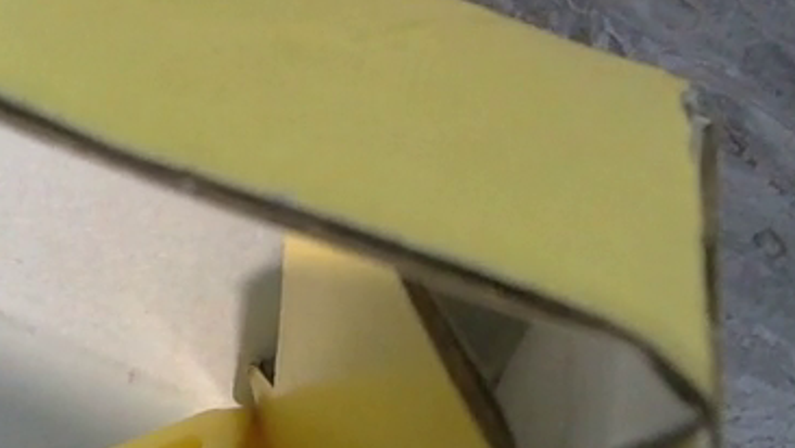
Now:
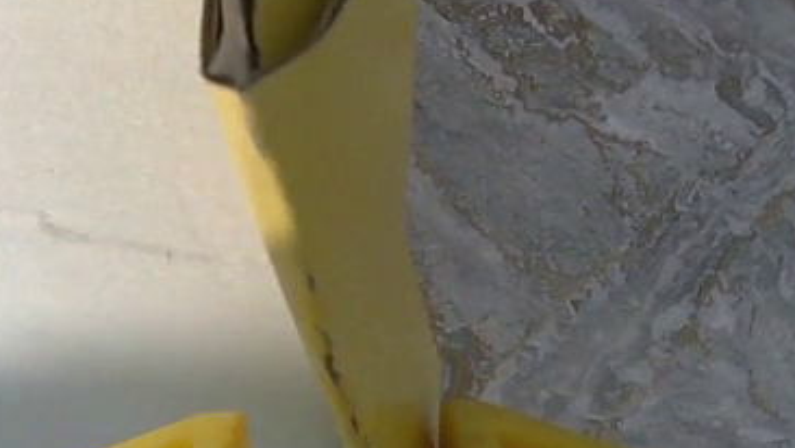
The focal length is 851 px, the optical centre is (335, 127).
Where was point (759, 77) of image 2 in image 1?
[605, 31]
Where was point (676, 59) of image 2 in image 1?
[537, 11]
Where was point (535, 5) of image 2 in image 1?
out of view
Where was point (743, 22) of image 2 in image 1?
out of view
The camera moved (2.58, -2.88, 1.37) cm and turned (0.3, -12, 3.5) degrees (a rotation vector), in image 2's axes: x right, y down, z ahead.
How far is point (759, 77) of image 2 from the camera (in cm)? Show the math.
Same point in image 1: (605, 31)
Lens distortion: small
With the camera's turn undone = (605, 31) rotated by (-0.3, 12, -3.5) degrees = (811, 3)
Shift in y = 3 - 77 = -74 px
Pixels from centre = 3 - 127 = -124 px
Depth = (focal length · move down - pixels from centre · move ahead) / shift = (851 · (-2.88) - (-124) · 1.37) / (-74) = (-2450.88 - (-169.88)) / (-74) = -2281 / (-74) = 30.8 cm
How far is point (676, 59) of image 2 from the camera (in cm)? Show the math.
Same point in image 1: (537, 11)
Lens distortion: small
With the camera's turn undone = (537, 11) rotated by (-0.3, 12, -3.5) degrees = (730, -12)
Shift in y = -12 - 59 = -71 px
Pixels from centre = -12 - 127 = -139 px
Depth = (focal length · move down - pixels from centre · move ahead) / shift = (851 · (-2.88) - (-139) · 1.37) / (-71) = (-2450.88 - (-190.43)) / (-71) = -2260.45 / (-71) = 31.8 cm
